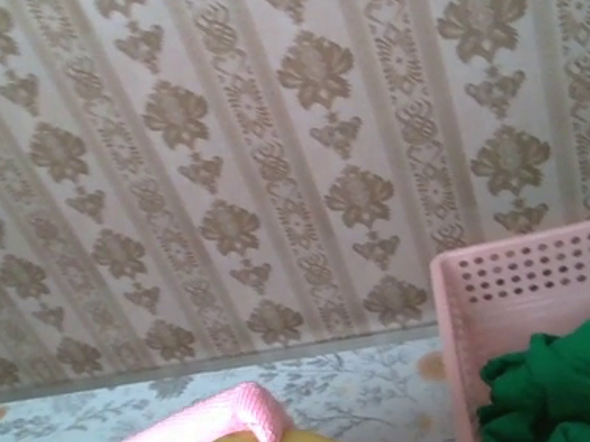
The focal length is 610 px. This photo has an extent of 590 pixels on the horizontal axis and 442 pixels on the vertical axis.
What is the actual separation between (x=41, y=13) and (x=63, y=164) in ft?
0.514

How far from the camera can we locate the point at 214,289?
695 millimetres

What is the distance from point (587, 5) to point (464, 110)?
12.1cm

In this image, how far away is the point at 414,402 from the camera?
57.6cm

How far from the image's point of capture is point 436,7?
49.9 centimetres

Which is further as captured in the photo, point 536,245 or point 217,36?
point 536,245

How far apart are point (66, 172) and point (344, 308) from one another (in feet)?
1.101

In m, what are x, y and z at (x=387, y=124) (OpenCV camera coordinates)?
(0.083, -0.088, 0.559)

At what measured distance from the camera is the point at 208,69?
551 mm

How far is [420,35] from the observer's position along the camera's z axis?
1.683ft

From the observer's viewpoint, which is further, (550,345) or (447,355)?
(447,355)

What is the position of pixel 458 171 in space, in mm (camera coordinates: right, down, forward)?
(151, -46, 577)

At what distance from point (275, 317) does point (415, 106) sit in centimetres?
29.4

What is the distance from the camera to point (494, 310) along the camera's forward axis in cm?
62.0

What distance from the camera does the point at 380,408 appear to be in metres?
0.584

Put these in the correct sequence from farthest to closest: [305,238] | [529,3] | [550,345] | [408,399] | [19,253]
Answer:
[19,253]
[305,238]
[408,399]
[529,3]
[550,345]

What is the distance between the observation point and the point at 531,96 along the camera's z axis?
53.0 centimetres

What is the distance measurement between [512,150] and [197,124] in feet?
0.956

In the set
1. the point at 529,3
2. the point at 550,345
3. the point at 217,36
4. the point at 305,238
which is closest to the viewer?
the point at 550,345

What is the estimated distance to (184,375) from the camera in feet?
2.382

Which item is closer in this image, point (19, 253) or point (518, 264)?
point (518, 264)

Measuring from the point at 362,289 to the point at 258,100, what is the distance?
0.781 feet

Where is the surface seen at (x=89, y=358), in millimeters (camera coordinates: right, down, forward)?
(-272, 182, 790)
